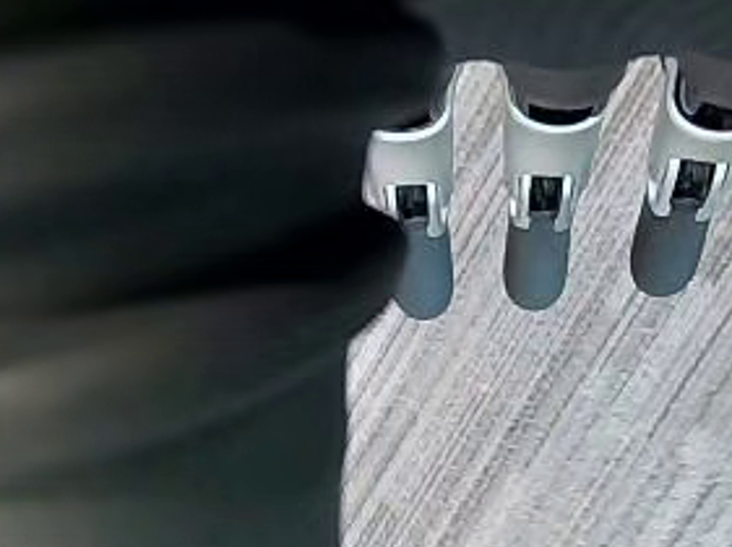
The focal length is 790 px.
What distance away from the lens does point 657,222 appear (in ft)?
0.523

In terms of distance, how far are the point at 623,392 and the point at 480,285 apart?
143 millimetres

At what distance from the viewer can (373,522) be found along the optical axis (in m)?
0.626

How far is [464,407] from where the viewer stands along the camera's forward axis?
0.600m

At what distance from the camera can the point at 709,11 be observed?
7.6cm

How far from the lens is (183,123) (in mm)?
49

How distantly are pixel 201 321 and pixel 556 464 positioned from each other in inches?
21.30

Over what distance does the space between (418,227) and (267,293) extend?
0.315 ft

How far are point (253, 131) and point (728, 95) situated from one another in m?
0.091

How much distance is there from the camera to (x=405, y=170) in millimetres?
135

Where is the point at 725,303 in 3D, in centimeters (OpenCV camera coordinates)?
(25.0, 2.0, 51.4)

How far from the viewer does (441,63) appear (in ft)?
0.211

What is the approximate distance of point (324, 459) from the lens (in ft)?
0.206

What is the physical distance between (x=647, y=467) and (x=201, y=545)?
1.717ft

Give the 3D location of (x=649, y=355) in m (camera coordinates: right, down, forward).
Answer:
(0.203, 0.058, 0.533)

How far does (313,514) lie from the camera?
0.062 metres

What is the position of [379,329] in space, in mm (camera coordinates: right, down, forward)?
(12, 48, 657)

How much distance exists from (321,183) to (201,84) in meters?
0.011
